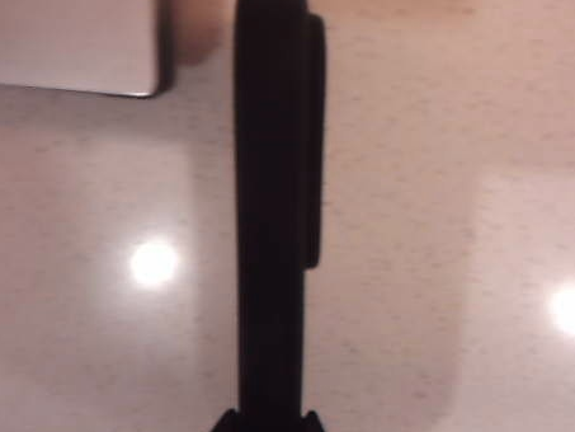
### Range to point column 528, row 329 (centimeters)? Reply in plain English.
Looking through the camera, point column 528, row 329 is about 16.7 cm away.

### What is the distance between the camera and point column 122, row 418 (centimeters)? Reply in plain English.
The distance from the camera to point column 122, row 418 is 20.1 cm.

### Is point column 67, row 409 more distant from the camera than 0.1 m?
Yes

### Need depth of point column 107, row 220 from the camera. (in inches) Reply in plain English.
In camera coordinates, point column 107, row 220 has a depth of 7.0 in.

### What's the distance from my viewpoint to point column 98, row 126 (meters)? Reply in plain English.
From where the picture was taken, point column 98, row 126 is about 0.168 m away.

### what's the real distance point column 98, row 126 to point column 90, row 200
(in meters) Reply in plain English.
The Euclidean distance from point column 98, row 126 to point column 90, row 200 measures 0.023 m.

